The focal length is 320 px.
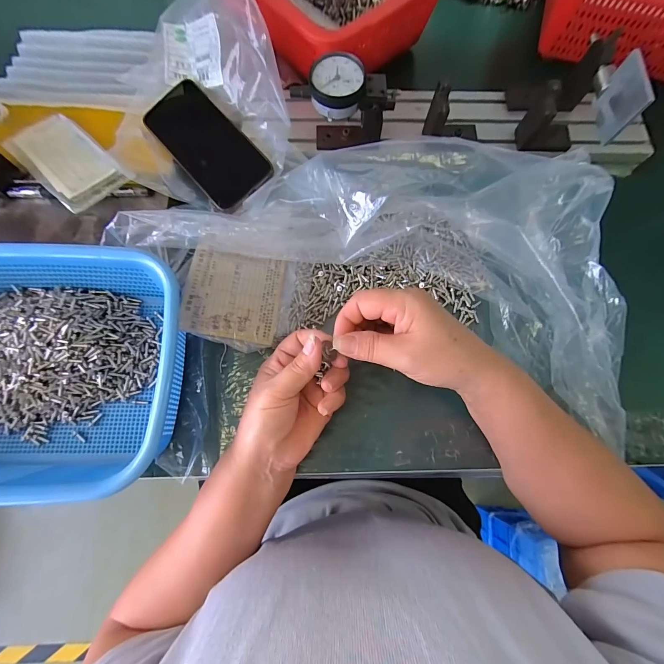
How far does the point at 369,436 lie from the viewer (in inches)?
12.24

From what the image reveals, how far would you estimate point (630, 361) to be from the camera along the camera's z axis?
23.37 inches

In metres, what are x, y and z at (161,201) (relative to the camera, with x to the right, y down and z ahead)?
(-0.190, -0.145, 0.360)

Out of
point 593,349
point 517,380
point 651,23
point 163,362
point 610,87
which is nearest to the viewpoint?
point 517,380

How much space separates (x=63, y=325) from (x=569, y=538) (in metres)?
0.489

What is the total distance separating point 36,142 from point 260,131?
256 millimetres

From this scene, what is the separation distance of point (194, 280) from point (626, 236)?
2.582 feet

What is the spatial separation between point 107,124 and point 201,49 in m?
0.139

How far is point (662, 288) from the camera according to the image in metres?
0.552

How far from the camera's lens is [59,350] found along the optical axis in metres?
0.294

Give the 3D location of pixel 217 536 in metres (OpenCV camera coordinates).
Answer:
(-0.098, 0.177, 0.262)

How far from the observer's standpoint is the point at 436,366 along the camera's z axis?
0.227 metres

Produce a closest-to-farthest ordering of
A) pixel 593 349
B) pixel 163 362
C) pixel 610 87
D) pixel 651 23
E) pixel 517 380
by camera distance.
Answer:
pixel 517 380 < pixel 163 362 < pixel 593 349 < pixel 610 87 < pixel 651 23

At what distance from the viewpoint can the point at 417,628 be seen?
6.64 inches

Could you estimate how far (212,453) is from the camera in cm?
29.9

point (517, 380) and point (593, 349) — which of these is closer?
point (517, 380)

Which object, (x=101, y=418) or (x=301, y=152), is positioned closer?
(x=101, y=418)

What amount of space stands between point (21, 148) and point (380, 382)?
0.476 meters

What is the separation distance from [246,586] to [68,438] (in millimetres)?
231

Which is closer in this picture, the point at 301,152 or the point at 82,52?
the point at 301,152

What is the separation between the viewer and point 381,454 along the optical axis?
0.999ft

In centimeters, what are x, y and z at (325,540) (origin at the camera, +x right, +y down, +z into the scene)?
(-0.6, 17.6, 25.6)

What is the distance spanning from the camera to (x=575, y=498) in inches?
9.72
